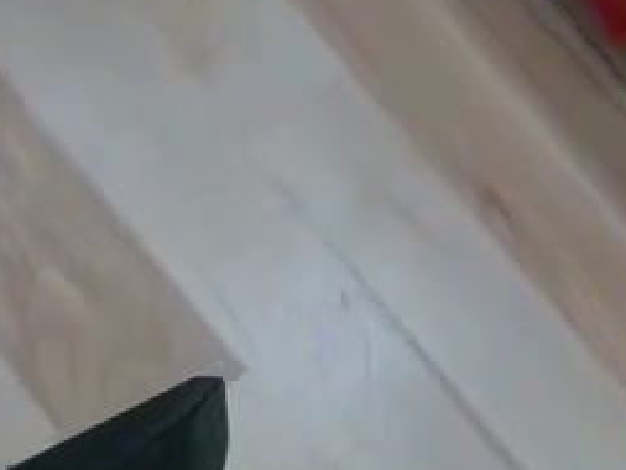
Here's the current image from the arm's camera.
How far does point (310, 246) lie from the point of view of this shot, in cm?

24.0 cm.

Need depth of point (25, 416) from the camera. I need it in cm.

20.9 cm.

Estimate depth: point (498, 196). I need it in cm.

25.9 cm.

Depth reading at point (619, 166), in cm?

27.3 cm.

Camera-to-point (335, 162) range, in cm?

25.2 cm.

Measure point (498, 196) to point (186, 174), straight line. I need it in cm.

9.8 cm.

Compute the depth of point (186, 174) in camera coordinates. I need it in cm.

24.2 cm.

